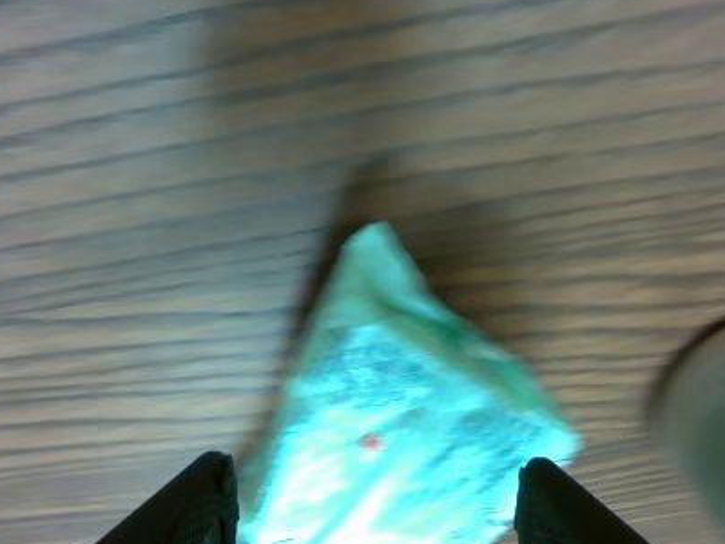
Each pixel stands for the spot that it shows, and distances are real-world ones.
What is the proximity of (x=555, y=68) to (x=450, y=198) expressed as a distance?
0.126 ft

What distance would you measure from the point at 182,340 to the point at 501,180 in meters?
0.09

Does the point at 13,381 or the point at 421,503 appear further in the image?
the point at 13,381

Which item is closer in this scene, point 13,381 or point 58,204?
point 58,204

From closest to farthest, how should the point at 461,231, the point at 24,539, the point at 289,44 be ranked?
the point at 289,44 < the point at 461,231 < the point at 24,539

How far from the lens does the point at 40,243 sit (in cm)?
14.4

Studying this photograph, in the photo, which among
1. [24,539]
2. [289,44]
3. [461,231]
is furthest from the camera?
[24,539]

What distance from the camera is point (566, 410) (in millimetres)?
183

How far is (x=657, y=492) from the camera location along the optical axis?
0.20m

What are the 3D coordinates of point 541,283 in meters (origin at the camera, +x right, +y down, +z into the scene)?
(0.049, 0.003, 0.160)

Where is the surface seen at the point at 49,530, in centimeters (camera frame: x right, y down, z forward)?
(-10.1, 8.3, 19.2)

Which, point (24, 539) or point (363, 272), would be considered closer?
point (363, 272)

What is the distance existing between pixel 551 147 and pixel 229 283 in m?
0.09

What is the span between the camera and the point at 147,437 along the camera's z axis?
0.18 meters

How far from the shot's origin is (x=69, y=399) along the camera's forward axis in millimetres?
167

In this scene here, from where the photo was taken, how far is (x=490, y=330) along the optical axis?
0.544 ft

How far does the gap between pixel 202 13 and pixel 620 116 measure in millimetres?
98

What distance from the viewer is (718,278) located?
163 millimetres

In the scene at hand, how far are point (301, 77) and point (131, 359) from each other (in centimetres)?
9.0

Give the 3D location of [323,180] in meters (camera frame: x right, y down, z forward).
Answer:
(-0.009, -0.022, 0.141)

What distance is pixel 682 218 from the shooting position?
0.502 ft

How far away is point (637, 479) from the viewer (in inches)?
7.91

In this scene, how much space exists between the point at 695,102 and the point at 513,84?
0.151ft
